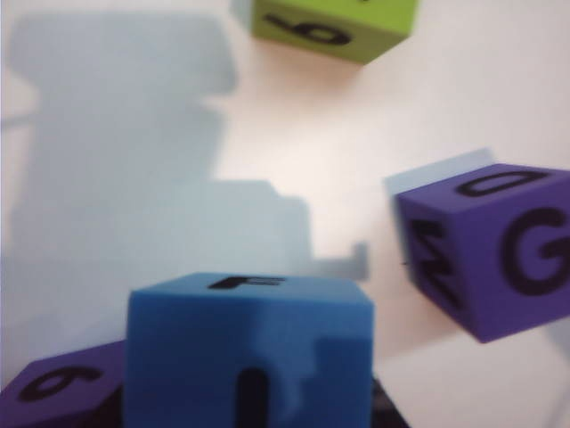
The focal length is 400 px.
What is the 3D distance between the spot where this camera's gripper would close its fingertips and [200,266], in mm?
92

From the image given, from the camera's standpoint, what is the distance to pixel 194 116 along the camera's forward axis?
0.553 ft

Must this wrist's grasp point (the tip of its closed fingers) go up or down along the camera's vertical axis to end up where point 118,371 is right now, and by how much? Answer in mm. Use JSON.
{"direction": "down", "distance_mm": 22}

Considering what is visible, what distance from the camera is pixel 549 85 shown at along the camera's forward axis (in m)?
0.183

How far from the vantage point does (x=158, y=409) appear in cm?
7.9

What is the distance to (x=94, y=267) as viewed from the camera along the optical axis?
0.175 meters

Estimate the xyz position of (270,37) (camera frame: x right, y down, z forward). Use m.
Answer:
(-0.009, -0.070, 0.160)

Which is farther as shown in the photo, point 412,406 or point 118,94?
point 412,406

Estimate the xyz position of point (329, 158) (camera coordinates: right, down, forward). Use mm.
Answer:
(16, -25, 178)

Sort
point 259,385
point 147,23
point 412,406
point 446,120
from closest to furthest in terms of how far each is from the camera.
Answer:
point 259,385 < point 147,23 < point 446,120 < point 412,406

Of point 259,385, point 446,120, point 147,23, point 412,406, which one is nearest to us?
point 259,385

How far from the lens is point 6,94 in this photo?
0.159 metres

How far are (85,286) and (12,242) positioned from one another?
0.112 feet

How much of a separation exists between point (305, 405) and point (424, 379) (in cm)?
14.6

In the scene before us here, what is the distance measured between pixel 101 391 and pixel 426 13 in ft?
0.638

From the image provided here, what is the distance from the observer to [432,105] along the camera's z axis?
0.179 meters

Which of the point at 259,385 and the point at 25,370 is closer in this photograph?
the point at 259,385

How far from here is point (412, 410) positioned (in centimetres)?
20.5

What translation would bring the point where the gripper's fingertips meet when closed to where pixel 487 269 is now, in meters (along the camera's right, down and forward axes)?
(0.076, -0.019, 0.045)

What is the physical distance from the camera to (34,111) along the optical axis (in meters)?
0.161

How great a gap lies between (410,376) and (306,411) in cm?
14.1

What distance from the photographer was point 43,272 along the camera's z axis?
0.173m

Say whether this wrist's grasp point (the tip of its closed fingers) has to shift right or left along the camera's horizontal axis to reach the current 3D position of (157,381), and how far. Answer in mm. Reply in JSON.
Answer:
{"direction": "left", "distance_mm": 17}

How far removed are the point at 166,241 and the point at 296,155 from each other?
6.8cm

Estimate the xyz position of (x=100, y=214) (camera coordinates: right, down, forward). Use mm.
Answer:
(-81, 0, 171)

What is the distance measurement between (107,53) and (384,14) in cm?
10.8
